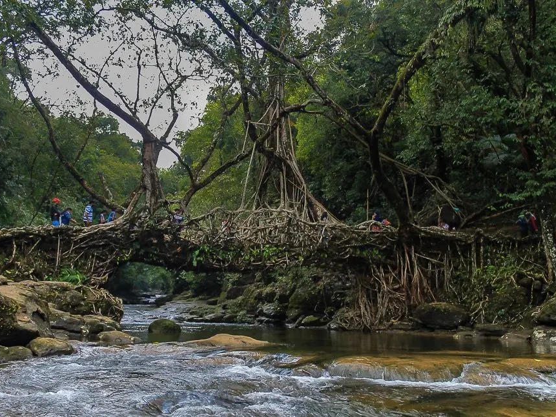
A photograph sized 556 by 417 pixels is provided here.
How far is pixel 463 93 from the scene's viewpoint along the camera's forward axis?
15.0 m

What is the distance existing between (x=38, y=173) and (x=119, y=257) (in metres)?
11.3

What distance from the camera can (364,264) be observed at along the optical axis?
17.4 meters

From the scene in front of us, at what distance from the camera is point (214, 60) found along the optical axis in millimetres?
15781

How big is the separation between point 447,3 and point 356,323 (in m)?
10.4

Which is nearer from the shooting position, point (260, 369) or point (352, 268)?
point (260, 369)

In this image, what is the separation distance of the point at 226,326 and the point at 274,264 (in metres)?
4.64

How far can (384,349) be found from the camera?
10704mm

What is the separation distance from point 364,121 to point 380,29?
383 centimetres

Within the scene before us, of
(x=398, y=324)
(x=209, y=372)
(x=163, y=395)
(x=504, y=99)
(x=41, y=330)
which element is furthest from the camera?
(x=398, y=324)

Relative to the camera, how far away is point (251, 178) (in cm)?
2280

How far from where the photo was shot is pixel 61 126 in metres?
23.8

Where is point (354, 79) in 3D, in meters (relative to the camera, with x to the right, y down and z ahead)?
(3.05, -5.11, 20.23)

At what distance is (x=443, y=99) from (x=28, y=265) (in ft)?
45.4

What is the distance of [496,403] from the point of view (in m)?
5.70

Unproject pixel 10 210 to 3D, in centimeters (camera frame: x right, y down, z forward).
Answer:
(-1304, 11, 2451)

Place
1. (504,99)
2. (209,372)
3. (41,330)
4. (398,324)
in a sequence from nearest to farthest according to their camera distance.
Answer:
1. (209,372)
2. (41,330)
3. (504,99)
4. (398,324)

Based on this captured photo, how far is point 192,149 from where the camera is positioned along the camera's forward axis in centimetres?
3422

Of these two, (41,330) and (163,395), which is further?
(41,330)

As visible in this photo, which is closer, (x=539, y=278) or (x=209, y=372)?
(x=209, y=372)

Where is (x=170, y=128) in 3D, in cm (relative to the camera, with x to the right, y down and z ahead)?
(-384, -288, 1812)

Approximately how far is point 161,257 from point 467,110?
34.5 ft

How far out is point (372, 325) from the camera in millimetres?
16901
